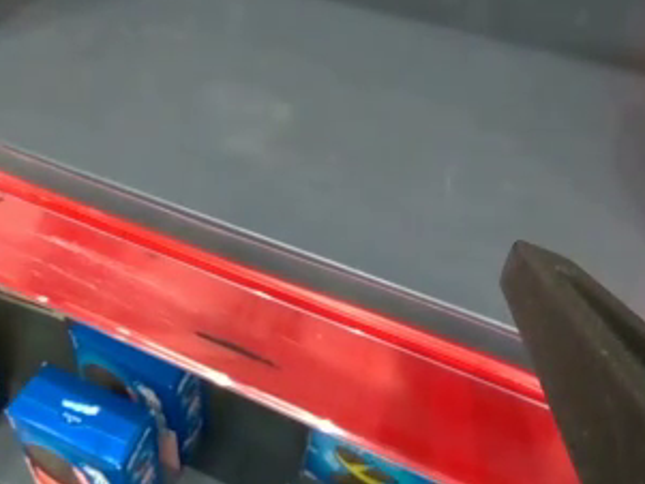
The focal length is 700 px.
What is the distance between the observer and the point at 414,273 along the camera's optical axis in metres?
0.204

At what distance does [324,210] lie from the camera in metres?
0.217

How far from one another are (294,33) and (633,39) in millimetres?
127

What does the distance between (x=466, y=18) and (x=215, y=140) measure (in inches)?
4.89

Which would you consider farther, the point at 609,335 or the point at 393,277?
the point at 393,277

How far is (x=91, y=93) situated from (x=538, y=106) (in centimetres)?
15.7

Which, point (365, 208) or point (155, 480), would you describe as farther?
point (155, 480)

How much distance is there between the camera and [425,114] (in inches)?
9.99

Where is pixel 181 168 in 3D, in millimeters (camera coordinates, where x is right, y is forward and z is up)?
(-46, 224, 24)

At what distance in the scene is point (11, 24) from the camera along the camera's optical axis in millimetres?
276

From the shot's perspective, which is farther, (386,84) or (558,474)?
(386,84)

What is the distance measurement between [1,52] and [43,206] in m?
0.088

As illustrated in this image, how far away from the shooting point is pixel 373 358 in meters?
0.196

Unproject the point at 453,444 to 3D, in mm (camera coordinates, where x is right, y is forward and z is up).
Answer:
(35, 199, -56)

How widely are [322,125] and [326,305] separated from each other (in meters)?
0.076

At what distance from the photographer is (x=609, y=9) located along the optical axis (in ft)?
1.014

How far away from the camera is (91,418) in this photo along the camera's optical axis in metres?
0.459

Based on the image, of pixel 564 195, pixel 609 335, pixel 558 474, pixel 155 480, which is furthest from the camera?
pixel 155 480

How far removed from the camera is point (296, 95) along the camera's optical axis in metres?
0.256

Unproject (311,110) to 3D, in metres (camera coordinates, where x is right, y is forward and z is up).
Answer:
(-0.005, 0.251, 0.046)

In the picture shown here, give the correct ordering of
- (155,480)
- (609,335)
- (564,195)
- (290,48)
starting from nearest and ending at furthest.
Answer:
(609,335)
(564,195)
(290,48)
(155,480)

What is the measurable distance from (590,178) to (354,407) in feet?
0.341

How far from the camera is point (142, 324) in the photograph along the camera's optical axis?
0.219m
